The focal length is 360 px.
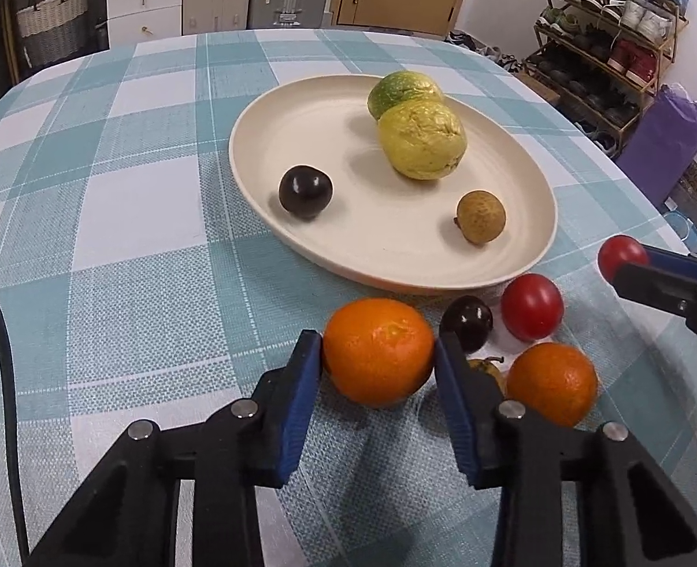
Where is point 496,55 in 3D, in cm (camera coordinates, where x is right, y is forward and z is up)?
(83.9, 161.2, 130.3)

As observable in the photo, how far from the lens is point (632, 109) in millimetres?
1043

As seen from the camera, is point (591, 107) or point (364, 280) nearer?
point (364, 280)

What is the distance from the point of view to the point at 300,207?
16.7 cm

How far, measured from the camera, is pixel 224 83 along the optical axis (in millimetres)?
260

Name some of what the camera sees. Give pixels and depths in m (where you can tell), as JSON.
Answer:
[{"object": "shoe rack", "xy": [604, 22]}, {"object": "red tomato", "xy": [619, 254], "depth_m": 0.138}, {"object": "dark plum", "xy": [306, 191], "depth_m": 0.163}, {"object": "black cable", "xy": [1, 326]}, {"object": "cream plate", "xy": [296, 118], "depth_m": 0.222}, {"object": "brown longan", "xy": [481, 217], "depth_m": 0.171}]

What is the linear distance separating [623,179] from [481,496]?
1.214 ft

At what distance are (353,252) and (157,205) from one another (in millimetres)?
112

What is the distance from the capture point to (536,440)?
66 millimetres

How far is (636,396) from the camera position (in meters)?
0.147

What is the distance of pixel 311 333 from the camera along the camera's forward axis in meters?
0.121

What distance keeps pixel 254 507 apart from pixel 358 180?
179 millimetres

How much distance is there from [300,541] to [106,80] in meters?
0.392

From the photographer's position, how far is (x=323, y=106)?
23.6cm

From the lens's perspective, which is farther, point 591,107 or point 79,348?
point 591,107

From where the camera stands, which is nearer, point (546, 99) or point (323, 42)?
point (323, 42)

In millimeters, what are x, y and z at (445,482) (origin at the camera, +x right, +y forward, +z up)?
(35, 118, -78)

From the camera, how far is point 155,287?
146 millimetres
